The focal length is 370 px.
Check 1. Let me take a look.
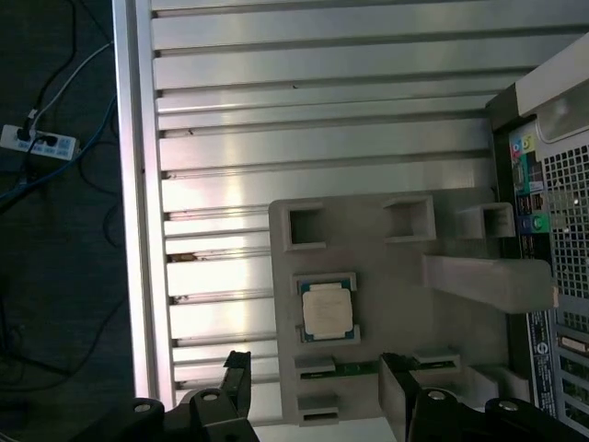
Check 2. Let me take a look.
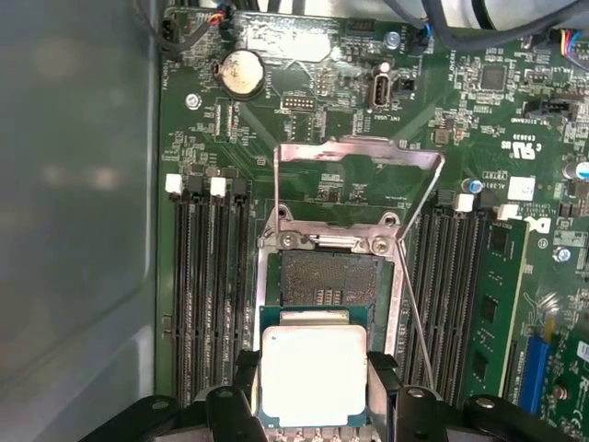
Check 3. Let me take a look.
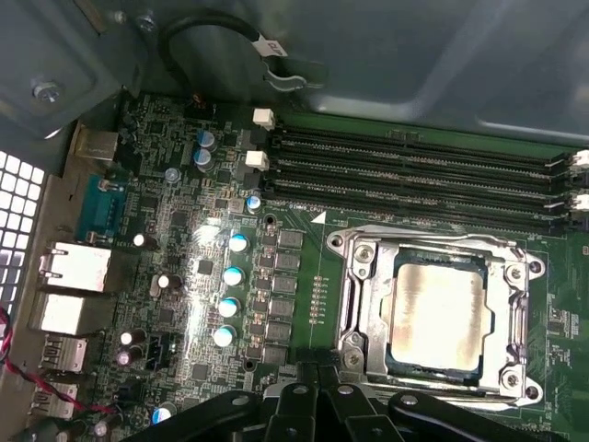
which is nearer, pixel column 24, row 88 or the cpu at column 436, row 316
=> Pixel column 24, row 88.
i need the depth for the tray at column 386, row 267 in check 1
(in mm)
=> Roughly 340 mm.
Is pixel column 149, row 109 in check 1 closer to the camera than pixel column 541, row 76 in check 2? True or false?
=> False.
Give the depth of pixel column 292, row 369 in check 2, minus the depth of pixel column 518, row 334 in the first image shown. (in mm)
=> -191 mm.
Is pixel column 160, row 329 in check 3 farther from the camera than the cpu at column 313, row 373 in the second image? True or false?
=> True.
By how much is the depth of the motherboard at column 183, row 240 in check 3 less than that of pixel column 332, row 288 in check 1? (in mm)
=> 150 mm.
